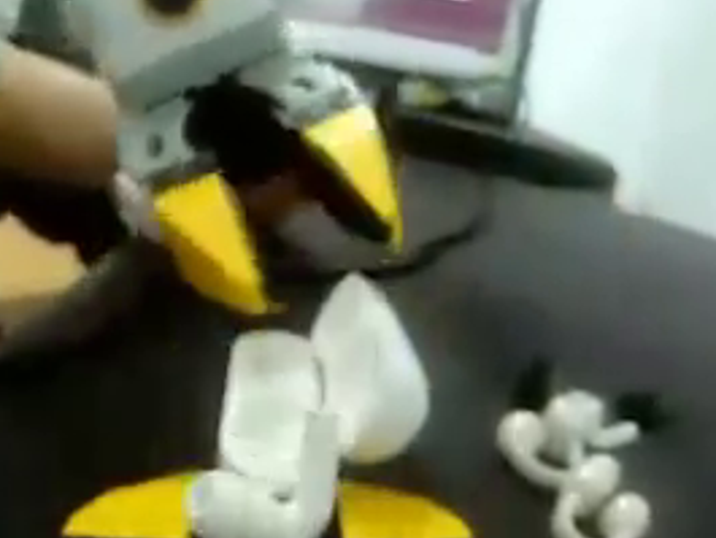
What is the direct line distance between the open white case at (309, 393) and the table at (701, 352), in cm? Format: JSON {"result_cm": 24.7}
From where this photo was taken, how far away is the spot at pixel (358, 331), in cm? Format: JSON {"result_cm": 12.3}
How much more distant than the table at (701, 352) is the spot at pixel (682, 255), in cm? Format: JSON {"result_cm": 22.1}
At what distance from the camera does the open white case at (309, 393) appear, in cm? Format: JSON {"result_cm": 12.0}
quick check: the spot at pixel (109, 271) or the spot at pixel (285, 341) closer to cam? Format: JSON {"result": "spot at pixel (285, 341)"}
